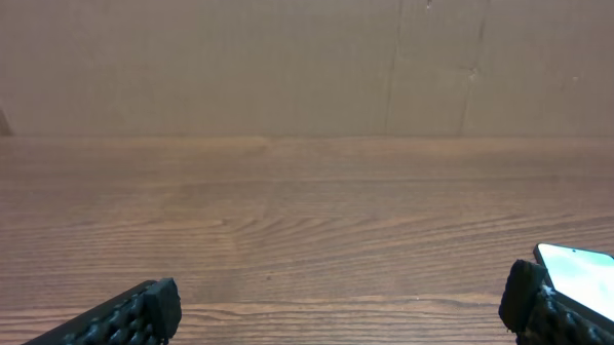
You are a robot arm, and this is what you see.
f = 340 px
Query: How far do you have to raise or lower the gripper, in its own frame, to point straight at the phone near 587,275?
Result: 153mm down
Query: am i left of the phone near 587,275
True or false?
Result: True
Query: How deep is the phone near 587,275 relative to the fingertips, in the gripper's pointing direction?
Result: 179mm
